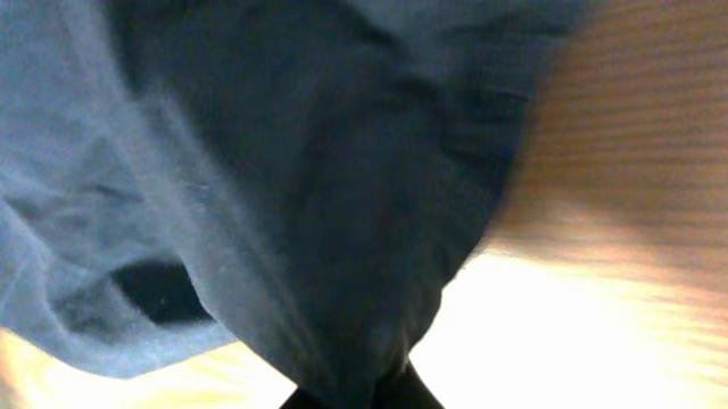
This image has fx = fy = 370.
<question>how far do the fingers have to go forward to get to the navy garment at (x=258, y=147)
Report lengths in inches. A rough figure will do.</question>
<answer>2</answer>
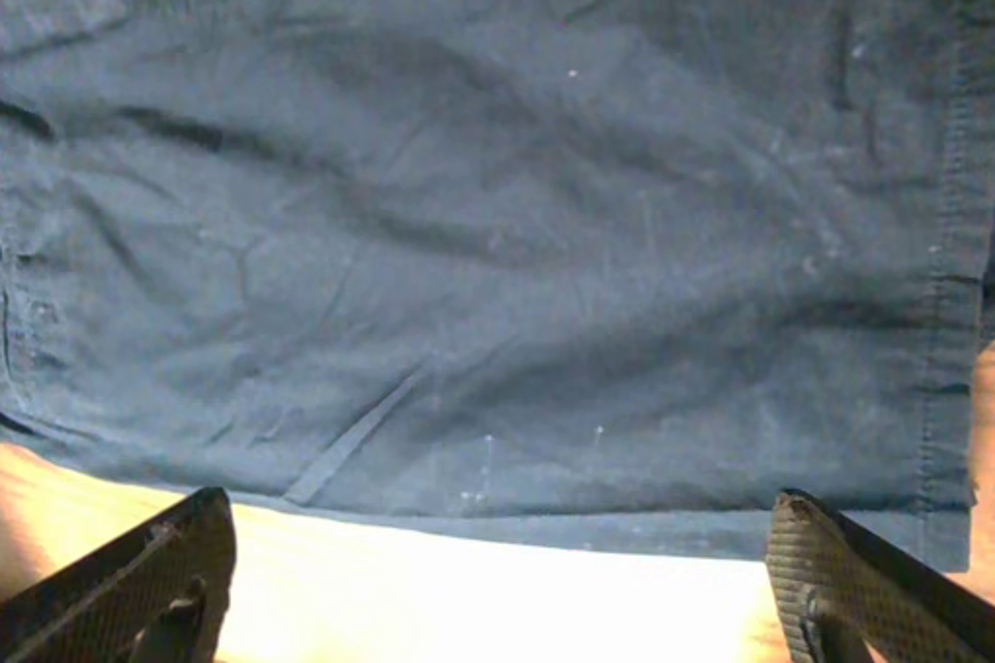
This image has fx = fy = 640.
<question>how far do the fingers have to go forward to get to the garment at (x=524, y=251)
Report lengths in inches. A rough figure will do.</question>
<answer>6</answer>
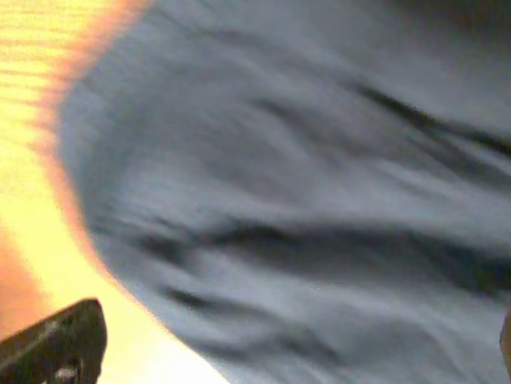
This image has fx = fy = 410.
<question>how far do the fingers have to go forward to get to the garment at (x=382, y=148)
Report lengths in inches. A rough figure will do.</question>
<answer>6</answer>
